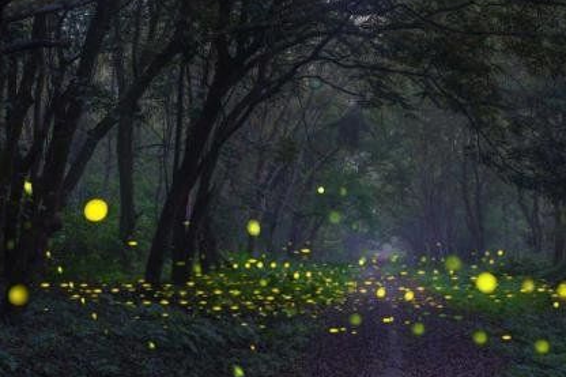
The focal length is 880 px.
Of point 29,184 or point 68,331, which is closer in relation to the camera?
point 68,331

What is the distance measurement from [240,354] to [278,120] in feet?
68.5

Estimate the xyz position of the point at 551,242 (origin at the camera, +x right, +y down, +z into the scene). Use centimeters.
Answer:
(1764, 355, 5845)

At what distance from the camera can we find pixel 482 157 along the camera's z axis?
19289 mm

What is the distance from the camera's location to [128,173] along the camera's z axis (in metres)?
24.9

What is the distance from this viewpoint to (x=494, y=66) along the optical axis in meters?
19.8

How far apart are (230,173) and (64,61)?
52.3 ft

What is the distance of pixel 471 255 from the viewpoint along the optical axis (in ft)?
174

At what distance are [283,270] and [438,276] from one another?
10.2 metres

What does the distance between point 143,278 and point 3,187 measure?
253 inches

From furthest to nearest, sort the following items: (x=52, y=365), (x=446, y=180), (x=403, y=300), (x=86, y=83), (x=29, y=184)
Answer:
(x=446, y=180), (x=403, y=300), (x=29, y=184), (x=86, y=83), (x=52, y=365)

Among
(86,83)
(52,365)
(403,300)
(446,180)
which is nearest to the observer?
(52,365)

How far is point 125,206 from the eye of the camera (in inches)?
987

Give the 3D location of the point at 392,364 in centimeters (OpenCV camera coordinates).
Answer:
(194, 312, 1580)

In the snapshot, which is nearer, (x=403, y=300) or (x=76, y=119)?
(x=76, y=119)

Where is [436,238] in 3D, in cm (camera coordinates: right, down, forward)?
(1011, 331, 5856)

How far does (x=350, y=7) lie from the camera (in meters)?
18.5

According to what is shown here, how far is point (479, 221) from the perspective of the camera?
160ft

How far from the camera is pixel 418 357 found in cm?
1679

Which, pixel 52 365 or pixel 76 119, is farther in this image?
pixel 76 119

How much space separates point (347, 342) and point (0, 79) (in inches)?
338

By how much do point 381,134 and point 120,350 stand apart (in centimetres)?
3384

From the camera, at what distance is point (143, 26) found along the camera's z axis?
2429cm
